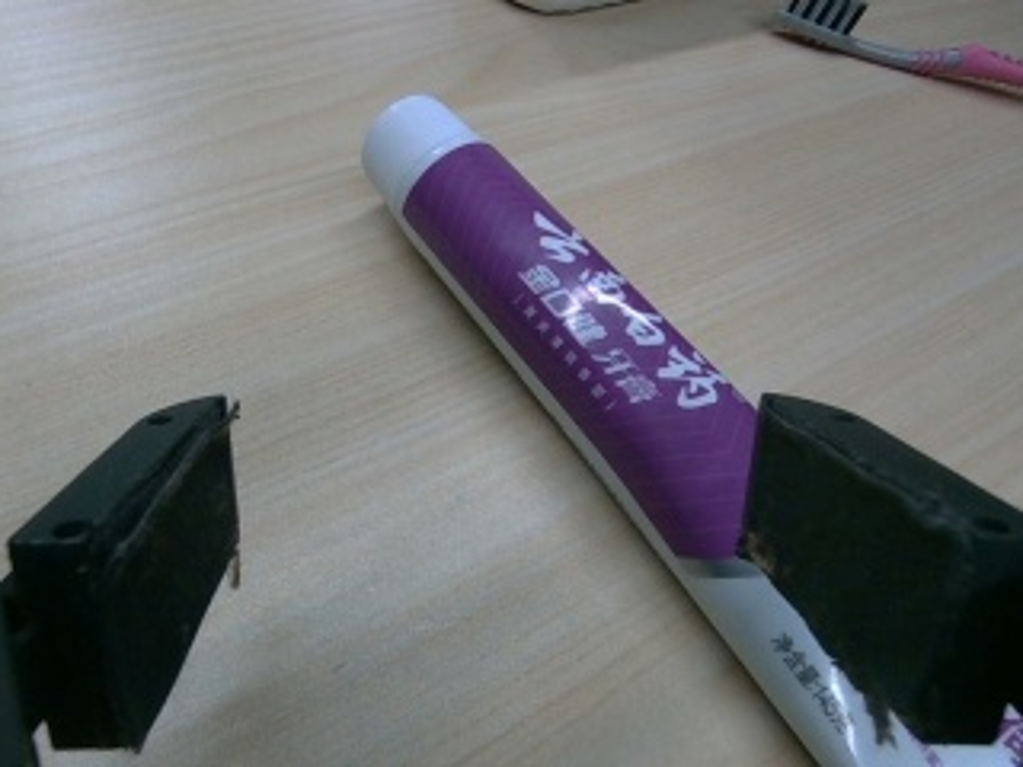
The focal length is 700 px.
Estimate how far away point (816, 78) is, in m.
0.26
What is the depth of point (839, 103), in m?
0.25
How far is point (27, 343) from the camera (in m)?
0.15
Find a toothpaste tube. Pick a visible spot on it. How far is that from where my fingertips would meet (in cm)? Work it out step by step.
Where the fingertips would meet: pixel (497, 430), depth ≈ 11.4 cm
Toothpaste tube: pixel (656, 420), depth ≈ 13.3 cm
Forward = object depth − fingertip depth = 13.3 − 11.4 = 1.9 cm
Right of the fingertips ≈ 3.2 cm
Down from the fingertips ≈ -0.1 cm
Total distance = √(forward² + right² + down²) = √(1.9² + 3.2² + (-0.1)²) = 3.7 cm
